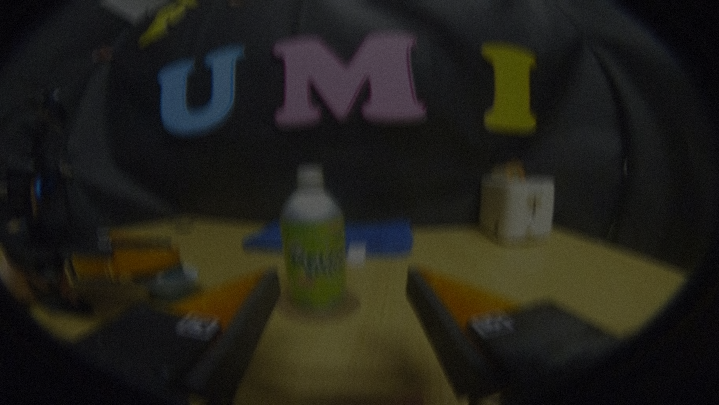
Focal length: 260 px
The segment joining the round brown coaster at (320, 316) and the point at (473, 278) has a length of 23cm.
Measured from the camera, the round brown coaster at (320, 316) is 26cm away.
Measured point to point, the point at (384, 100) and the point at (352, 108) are 8cm apart.
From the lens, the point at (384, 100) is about 55cm away.
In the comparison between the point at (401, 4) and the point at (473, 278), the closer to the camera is the point at (473, 278).
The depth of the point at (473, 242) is 51cm.
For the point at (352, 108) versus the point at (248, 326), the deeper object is the point at (352, 108).
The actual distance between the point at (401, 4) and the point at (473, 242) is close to 71cm.
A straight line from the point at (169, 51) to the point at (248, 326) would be 83cm long.
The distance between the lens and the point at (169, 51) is 44cm.
